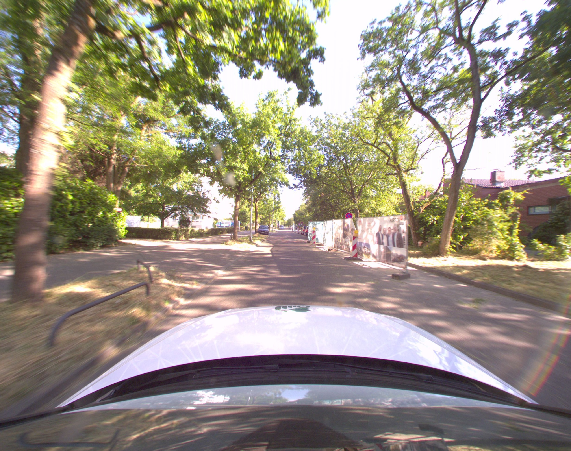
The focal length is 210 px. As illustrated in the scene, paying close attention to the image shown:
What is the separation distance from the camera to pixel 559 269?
25.0 feet

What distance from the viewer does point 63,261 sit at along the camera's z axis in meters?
7.00

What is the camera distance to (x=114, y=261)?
7.47m

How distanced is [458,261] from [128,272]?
1181 centimetres

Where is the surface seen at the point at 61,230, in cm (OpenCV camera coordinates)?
(-846, 21, 792)

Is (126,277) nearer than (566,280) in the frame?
Yes

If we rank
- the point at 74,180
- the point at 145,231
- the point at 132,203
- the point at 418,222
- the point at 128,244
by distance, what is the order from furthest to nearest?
the point at 132,203 → the point at 418,222 → the point at 145,231 → the point at 128,244 → the point at 74,180

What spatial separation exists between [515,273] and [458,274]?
1744mm

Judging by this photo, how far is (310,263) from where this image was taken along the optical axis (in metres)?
8.78

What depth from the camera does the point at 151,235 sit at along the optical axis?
1669 centimetres

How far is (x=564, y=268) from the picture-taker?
778 cm

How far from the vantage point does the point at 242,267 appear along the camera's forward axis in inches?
318

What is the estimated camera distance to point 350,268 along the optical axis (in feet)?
25.5

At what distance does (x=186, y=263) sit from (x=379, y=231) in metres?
7.32

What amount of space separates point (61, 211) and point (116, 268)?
15.2ft

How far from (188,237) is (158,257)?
11704 millimetres

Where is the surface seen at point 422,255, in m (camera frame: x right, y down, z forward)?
(6.49, 1.53, 10.42)

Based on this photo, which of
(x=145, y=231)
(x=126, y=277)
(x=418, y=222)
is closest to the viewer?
(x=126, y=277)

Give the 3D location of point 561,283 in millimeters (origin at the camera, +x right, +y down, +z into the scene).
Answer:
(7407, 1586, 5819)

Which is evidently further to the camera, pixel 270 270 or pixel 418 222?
pixel 418 222

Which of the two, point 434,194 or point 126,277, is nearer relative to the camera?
point 126,277

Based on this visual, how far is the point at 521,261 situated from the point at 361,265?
7082 millimetres

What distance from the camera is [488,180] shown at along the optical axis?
2785cm
